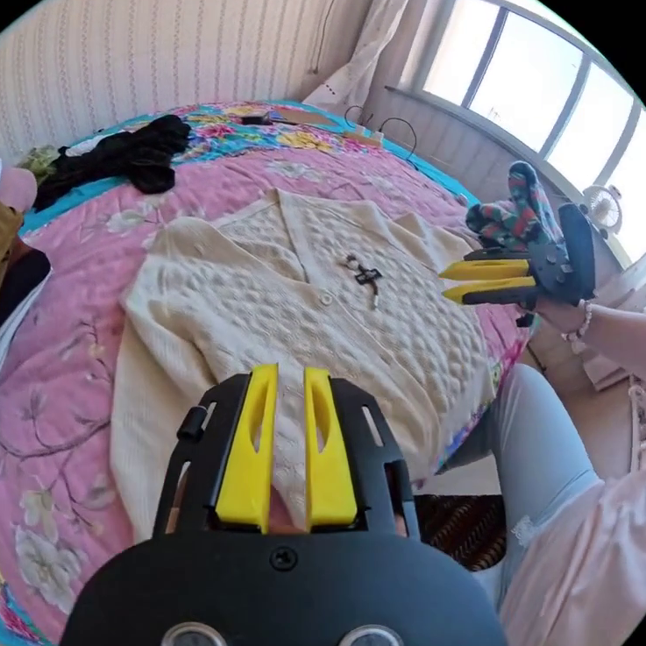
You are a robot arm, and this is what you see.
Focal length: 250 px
the surface at x=310, y=211 camera distance (millimeters) ... 594
estimated depth of the surface at x=264, y=312 (millimeters) ... 393
viewer distance to the surface at x=169, y=353 (millimeters) ... 291
point-to-point distance the surface at x=169, y=353–the surface at x=310, y=211 (millimeters) ... 474
farther one between the surface at x=458, y=437 and the surface at x=298, y=550 ... surface at x=458, y=437
depth reading for the surface at x=293, y=518 (millimeters) ... 227
the surface at x=280, y=222 depth estimate (millimeters) ... 551
